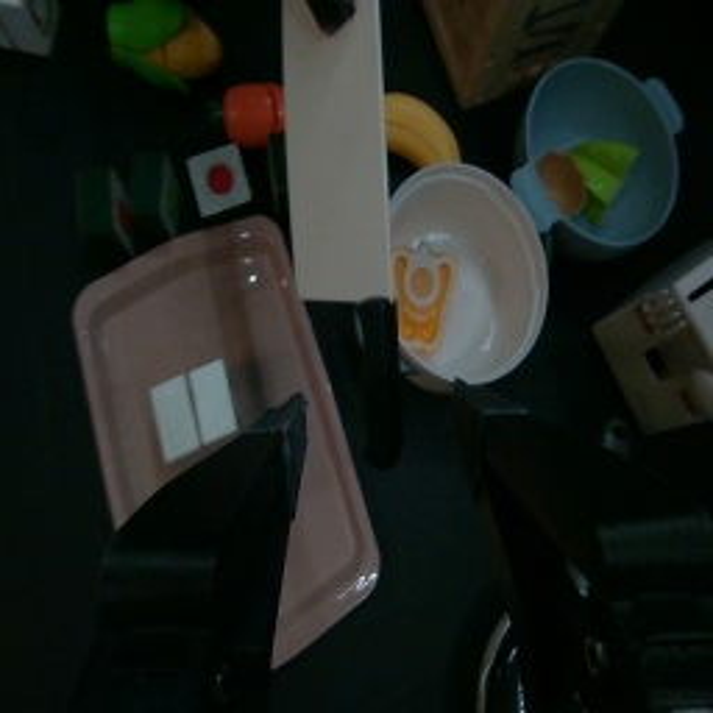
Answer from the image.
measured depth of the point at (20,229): 32.6 centimeters
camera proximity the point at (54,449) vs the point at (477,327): the point at (54,449)
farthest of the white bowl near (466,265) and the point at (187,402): the white bowl near (466,265)
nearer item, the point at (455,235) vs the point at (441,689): the point at (441,689)
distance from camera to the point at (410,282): 34.4 centimeters
